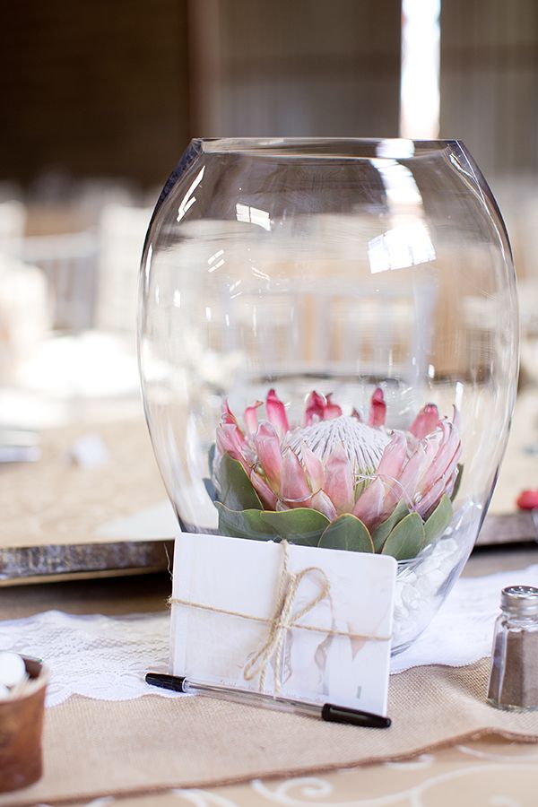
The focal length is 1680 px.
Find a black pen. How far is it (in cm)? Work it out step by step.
Pixel: (269, 701)
Edge pixels: (145, 678), (389, 724)
Apparent size = sqrt((389 - 145)^2 + (724 - 678)^2) = 248 px
Physical size: about 15.1 cm
Depth = focal length * physical size / apparent size = 1680 * 15.1 / 248 = 102.3 cm
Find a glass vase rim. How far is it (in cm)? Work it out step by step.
Pixel: (331, 144)
Edge pixels: (191, 144), (465, 147)
Apparent size = sqrt((465 - 191)^2 + (147 - 144)^2) = 274 px
Physical size: about 17.4 cm
Depth = focal length * physical size / apparent size = 1680 * 17.4 / 274 = 106.7 cm
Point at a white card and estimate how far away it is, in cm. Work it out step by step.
Pixel: (254, 608)
Edge pixels: (173, 594), (390, 644)
Apparent size = sqrt((390 - 173)^2 + (644 - 594)^2) = 223 px
Physical size: about 13.5 cm
Depth = focal length * physical size / apparent size = 1680 * 13.5 / 223 = 101.7 cm
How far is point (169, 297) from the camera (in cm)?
111.7
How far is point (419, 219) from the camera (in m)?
1.070
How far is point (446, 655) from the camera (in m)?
1.100
